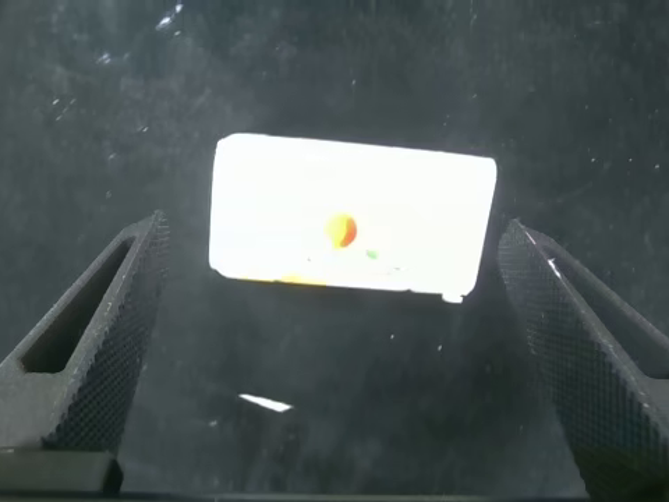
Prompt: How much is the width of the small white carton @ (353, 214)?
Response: ~4.1 centimetres

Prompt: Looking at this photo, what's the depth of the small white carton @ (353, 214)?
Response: ~12.7 centimetres

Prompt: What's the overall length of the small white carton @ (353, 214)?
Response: ~7.9 centimetres

